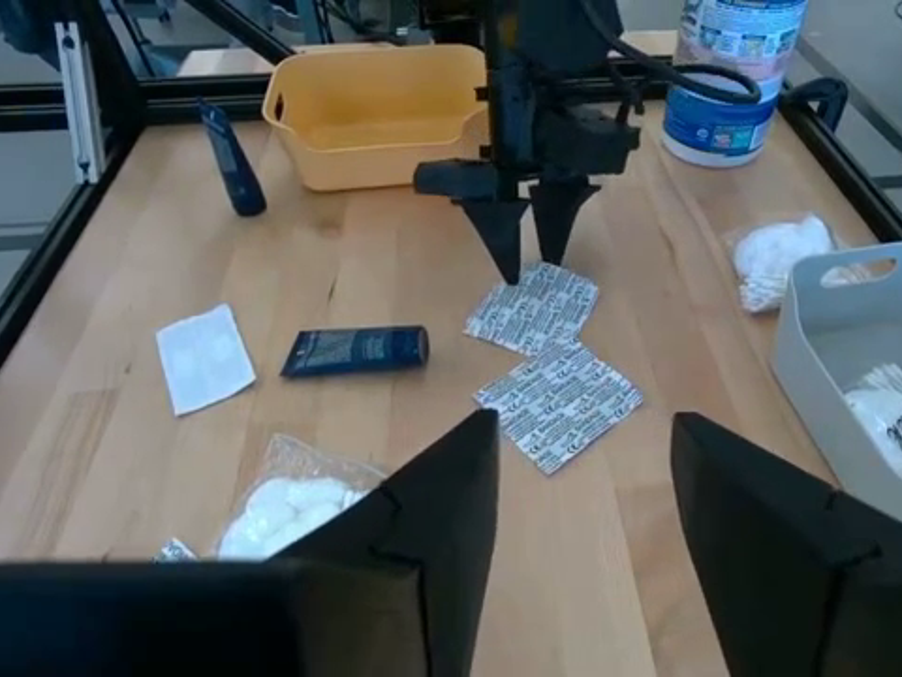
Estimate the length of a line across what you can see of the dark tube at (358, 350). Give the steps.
Actual size ≈ 10.3 cm
Edges: (289, 354), (428, 348)
Apparent size = √((428 - 289)² + (354 - 348)²) = 139 px
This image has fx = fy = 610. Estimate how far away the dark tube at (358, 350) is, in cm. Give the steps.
Distance = focal length · actual size / apparent size = 610 · 10.3 / 139 = 45.2 cm
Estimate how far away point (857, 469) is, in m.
0.36
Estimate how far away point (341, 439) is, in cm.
40.1
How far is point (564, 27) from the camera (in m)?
0.35
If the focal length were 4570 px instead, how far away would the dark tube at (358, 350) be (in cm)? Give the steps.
Distance = focal length · actual size / apparent size = 4570 · 10.3 / 139 = 338.6 cm
